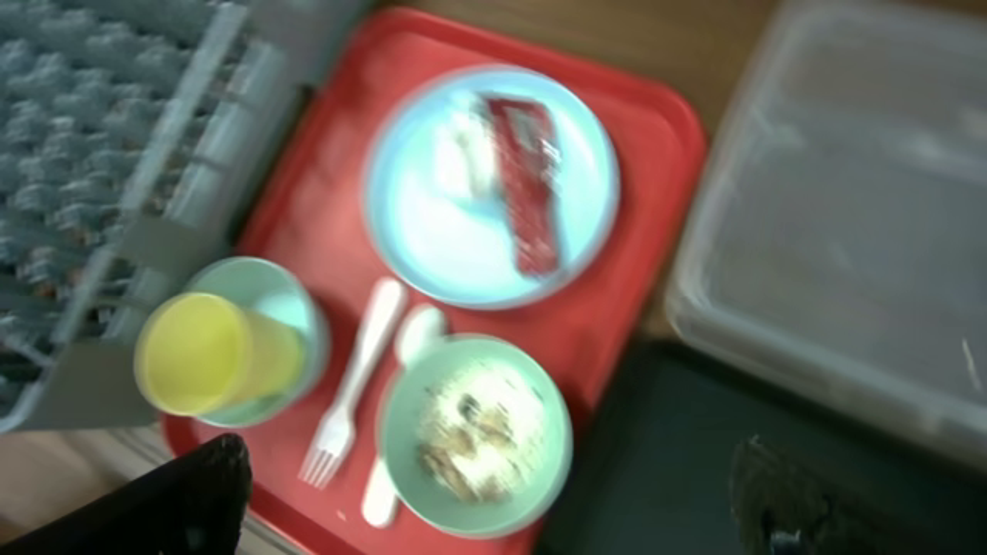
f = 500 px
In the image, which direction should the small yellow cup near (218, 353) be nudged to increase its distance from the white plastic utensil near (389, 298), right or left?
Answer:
left
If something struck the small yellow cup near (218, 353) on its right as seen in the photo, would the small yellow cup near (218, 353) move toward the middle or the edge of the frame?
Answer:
the edge
